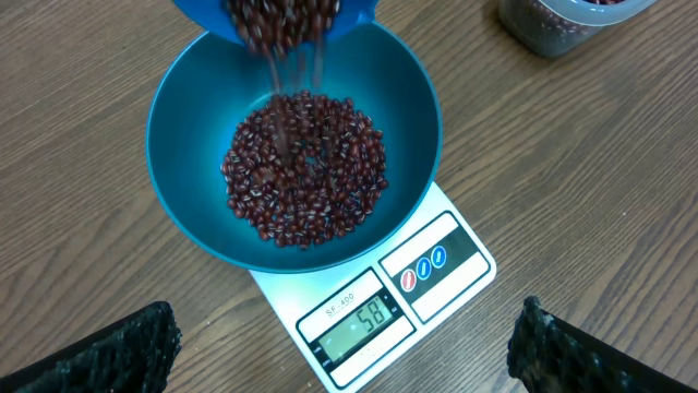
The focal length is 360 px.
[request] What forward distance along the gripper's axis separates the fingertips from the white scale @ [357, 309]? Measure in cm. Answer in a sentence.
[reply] Depth-wise, along the approach, the white scale @ [357, 309] lies in front of the fingers by 12.0 centimetres.
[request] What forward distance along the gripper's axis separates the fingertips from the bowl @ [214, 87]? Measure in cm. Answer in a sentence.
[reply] Depth-wise, along the approach, the bowl @ [214, 87] lies in front of the fingers by 17.6 centimetres.
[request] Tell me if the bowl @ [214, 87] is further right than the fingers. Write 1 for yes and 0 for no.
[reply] 0
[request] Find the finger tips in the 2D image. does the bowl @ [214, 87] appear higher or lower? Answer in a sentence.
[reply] The bowl @ [214, 87] is higher in the 2D image.
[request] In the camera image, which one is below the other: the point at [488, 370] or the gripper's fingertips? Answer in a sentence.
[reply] In the camera image, the point at [488, 370] is below the gripper's fingertips.
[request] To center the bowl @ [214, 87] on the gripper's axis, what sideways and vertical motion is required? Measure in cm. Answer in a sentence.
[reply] Aligning the claw with the bowl @ [214, 87] in the gripper frame takes 9.1 centimetres left and 3.4 centimetres up.
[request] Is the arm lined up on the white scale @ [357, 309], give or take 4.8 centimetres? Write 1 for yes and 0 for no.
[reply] 0
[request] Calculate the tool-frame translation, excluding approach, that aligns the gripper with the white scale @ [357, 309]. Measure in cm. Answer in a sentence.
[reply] In gripper coordinates, pointing the fingers straight at the white scale @ [357, 309] calls for a shift of 0.5 centimetres right and 11.0 centimetres down.
